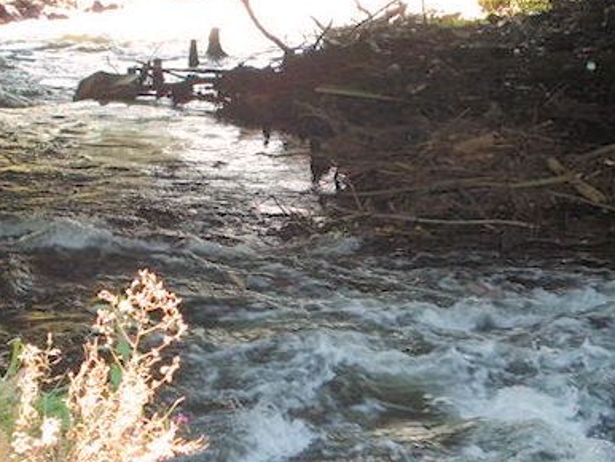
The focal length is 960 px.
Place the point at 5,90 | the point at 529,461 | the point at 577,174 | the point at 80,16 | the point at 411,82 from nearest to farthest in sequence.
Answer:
the point at 529,461, the point at 577,174, the point at 411,82, the point at 5,90, the point at 80,16

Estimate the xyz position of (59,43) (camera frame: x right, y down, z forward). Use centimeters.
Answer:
(-486, -367, 1880)

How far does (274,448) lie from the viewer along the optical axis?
4610 millimetres

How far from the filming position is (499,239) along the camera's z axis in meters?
7.72

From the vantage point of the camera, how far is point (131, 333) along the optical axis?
5884 millimetres

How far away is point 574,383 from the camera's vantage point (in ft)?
17.6

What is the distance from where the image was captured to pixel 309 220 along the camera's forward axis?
846 cm

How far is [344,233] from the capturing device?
8032 millimetres

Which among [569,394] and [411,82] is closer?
[569,394]

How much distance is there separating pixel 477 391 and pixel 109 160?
20.3ft

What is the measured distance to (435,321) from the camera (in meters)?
6.30

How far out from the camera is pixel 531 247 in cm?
760

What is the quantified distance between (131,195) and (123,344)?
215 inches

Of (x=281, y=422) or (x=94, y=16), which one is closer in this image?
(x=281, y=422)

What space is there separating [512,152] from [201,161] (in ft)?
11.7

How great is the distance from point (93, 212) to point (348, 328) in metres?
3.25

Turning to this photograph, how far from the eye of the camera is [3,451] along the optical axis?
3.19 metres

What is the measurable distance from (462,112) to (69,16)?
16.4 m

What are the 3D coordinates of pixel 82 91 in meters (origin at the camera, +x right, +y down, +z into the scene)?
(-3.11, -1.92, 13.20)

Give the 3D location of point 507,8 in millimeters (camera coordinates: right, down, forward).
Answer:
(3575, -3979, 17676)

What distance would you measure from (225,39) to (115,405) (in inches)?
658

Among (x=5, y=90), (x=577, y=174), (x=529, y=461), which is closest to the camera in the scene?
(x=529, y=461)

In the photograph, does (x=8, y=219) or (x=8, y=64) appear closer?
(x=8, y=219)
